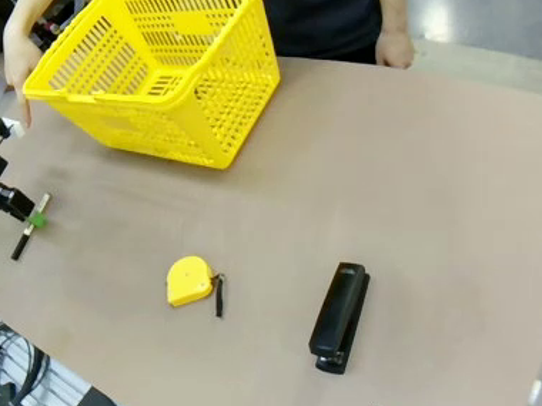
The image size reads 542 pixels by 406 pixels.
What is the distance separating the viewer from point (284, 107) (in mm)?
782

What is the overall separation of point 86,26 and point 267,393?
0.66 m

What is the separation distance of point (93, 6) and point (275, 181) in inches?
18.00

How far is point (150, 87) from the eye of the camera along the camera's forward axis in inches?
36.33

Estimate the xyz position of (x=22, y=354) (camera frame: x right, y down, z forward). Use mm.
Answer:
(-477, 284, 877)

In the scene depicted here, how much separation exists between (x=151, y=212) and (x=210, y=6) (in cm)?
33.2

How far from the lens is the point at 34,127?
1.03 metres

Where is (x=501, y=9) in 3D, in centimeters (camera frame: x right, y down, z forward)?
(104.4, -89.1, 206.6)

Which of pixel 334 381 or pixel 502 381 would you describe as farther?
pixel 334 381

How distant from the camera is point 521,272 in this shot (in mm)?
524

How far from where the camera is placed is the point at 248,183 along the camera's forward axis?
2.370 ft

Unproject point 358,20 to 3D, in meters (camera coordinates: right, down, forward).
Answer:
(0.188, -0.386, 1.035)

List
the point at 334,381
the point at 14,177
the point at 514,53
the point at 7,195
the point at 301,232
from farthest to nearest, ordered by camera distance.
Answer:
the point at 514,53 > the point at 14,177 > the point at 7,195 > the point at 301,232 > the point at 334,381

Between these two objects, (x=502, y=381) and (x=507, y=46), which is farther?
(x=507, y=46)

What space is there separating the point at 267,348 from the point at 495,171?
0.35 meters

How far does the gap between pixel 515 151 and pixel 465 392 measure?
31.0cm

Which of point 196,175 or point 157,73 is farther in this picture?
point 157,73

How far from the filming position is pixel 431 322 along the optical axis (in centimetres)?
52.9

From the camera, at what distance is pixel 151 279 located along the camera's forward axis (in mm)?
688

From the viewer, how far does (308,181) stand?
2.257ft

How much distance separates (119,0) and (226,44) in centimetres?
31.7

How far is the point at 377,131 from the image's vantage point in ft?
2.28

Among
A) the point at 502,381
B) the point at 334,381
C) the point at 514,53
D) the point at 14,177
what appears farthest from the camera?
the point at 514,53
